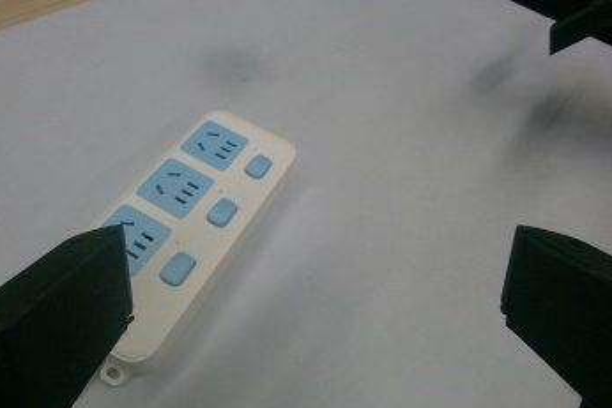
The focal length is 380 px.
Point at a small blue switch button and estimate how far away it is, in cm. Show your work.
Location: (177, 269)
Opposite edges: (165, 282), (190, 257)
Apparent size = √((190 - 165)² + (282 - 257)²) = 35 px
Real size ≈ 1.8 cm
Depth = focal length × real size / apparent size = 380 × 1.8 / 35 = 19.5 cm
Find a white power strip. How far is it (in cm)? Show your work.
Location: (188, 212)
Opposite edges: (114, 205), (218, 276)
Apparent size = √((218 - 114)² + (276 - 205)²) = 126 px
Real size ≈ 7.2 cm
Depth = focal length × real size / apparent size = 380 × 7.2 / 126 = 21.7 cm
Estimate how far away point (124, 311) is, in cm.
8.5
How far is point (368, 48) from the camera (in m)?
0.393
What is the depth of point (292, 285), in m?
0.233
